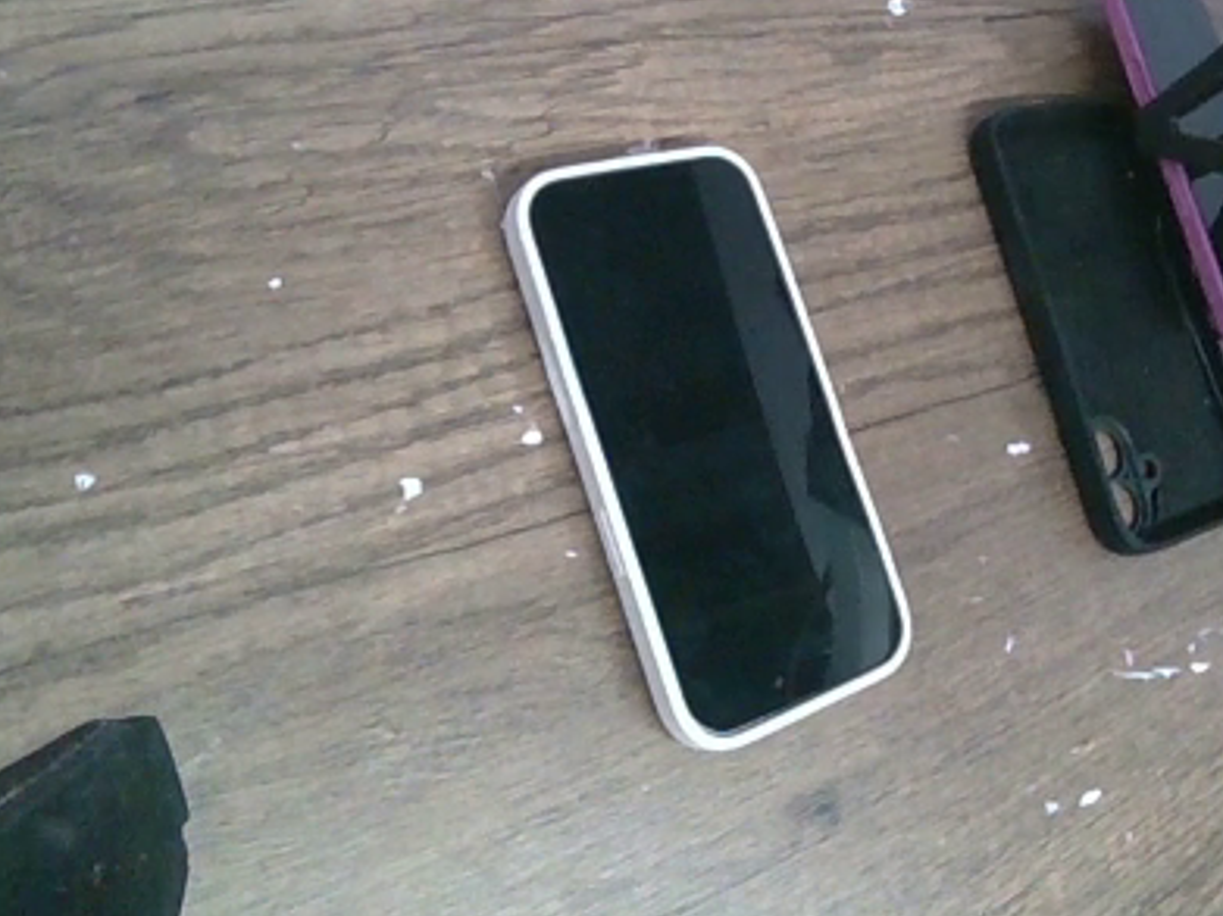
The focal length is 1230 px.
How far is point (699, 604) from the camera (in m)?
0.303
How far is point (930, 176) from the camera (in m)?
0.396
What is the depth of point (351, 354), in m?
0.289
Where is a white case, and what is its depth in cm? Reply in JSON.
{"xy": [520, 242], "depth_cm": 30.8}
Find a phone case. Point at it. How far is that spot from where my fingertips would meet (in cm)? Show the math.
Where the fingertips would meet: at (739, 785), depth ≈ 9.5 cm
Phone case: at (1127, 345), depth ≈ 41.0 cm
Forward = object depth - fingertip depth = 41.0 - 9.5 = 31.5 cm
Right of the fingertips ≈ 13.2 cm
Down from the fingertips ≈ -3.3 cm
Distance = √(forward² + right² + down²) = √(31.5² + 13.2² + (-3.3)²) = 34.3 cm
